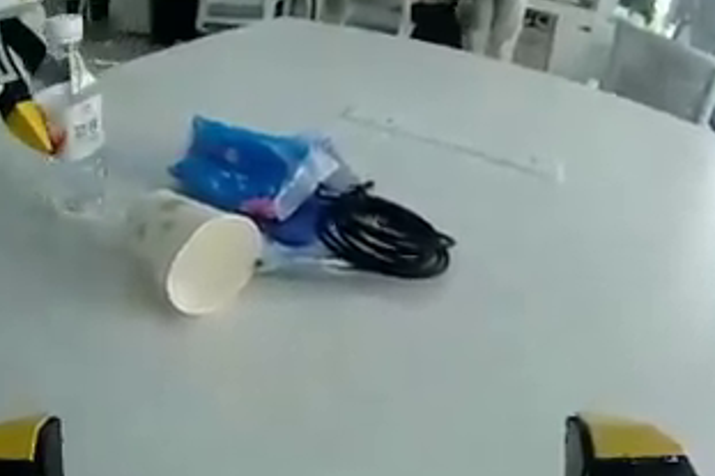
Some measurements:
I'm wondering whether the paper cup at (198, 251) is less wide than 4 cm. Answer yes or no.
no
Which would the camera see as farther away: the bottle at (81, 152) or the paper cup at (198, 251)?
the bottle
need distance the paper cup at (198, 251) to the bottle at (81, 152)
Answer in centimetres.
15.5 cm
